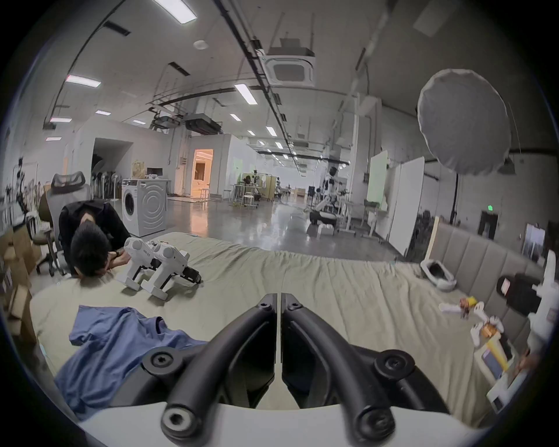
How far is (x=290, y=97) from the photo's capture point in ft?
17.148

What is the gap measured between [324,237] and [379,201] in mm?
1599

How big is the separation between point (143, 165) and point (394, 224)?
177.02 inches

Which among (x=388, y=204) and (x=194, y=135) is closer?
(x=388, y=204)

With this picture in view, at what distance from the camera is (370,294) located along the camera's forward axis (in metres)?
0.604

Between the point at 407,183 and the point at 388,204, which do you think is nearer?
the point at 407,183

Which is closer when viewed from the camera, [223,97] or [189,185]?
[223,97]

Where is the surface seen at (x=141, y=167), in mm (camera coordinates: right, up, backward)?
(-1906, 787, -1666)

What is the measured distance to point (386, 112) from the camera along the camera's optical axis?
453.0 centimetres

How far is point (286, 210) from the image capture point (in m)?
5.678

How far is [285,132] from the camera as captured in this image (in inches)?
266.29

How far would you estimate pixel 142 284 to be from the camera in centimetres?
39.2

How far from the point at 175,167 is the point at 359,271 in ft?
24.278

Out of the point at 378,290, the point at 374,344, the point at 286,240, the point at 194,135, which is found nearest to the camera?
the point at 374,344

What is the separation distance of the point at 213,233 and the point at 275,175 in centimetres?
498.8

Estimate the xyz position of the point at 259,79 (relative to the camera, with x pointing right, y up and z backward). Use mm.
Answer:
(-491, 3591, -3031)

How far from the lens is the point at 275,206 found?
6.266 m

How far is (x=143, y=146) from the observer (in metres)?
4.459

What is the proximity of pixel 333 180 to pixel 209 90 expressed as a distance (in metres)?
4.588

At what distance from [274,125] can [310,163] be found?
7.756 ft

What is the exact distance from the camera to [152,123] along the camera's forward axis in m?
4.434

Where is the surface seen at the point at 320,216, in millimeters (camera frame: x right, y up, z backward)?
(992, 200, -3952)

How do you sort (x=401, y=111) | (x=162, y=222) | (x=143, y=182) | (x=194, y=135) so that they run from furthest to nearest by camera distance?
(x=194, y=135)
(x=401, y=111)
(x=162, y=222)
(x=143, y=182)
